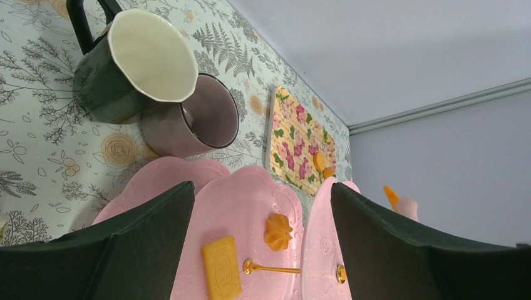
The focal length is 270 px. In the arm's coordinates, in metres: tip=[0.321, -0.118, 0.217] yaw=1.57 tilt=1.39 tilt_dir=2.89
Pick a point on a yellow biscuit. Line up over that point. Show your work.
Yellow biscuit: pixel (220, 259)
Going straight down, the gripper lands at: (100, 219)
Error right in the picture ≈ 0.063 m
Error up in the picture ≈ -0.036 m
Picture right, in the arm's axes = (cos(yaw), sin(yaw)) = (cos(1.57), sin(1.57)) = (0.001, 1.000)
Picture up, in the arm's axes = (-sin(yaw), cos(yaw)) = (-1.000, 0.001)
Move = error right × picture right + error up × picture up = 0.063 × (0.001, 1.000) + (-0.036) × (-1.000, 0.001) = (0.036, 0.063) m
Target = tip + move = (0.321, -0.118) + (0.036, 0.063) = (0.357, -0.055) m
Length of the move = √(0.036² + 0.063²) = 0.073 m
Lined up already (within 0.02 m)? 0.073 ≥ 0.02, so no
